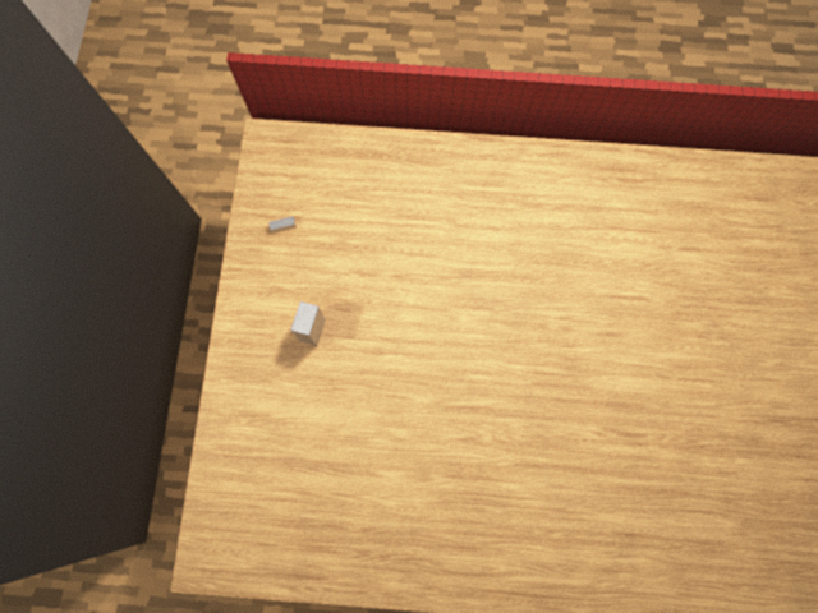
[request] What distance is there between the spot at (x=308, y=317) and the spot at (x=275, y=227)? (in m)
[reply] 0.245 m
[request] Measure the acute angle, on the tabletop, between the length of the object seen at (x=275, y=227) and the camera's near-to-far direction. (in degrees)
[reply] 74°
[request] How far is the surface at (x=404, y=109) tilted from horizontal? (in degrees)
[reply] 90°
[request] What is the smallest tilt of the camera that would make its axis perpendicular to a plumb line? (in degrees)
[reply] 75°
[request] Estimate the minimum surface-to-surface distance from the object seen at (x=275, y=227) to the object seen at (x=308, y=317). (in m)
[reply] 0.191 m
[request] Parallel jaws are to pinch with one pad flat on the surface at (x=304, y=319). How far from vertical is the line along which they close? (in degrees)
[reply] 1°
